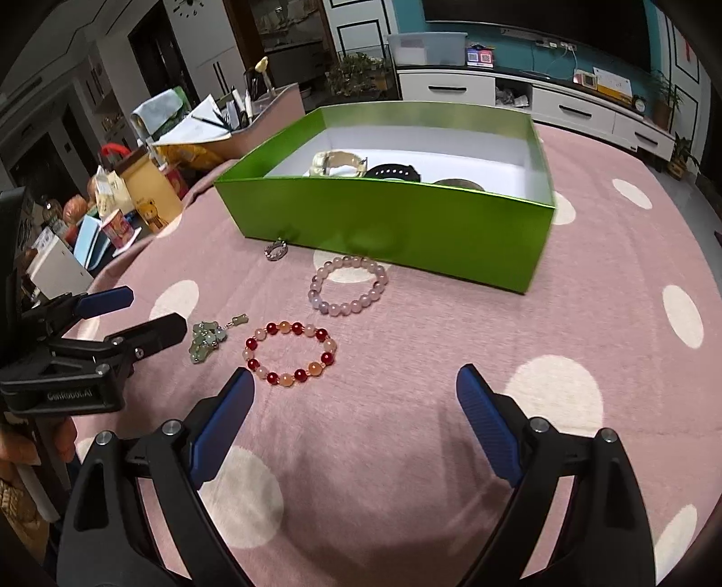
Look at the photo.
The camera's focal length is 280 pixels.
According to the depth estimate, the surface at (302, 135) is 12 inches from the camera.
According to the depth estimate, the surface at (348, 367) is 7 inches from the camera.
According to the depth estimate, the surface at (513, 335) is 6 inches from the camera.
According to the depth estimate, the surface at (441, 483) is 4 inches from the camera.
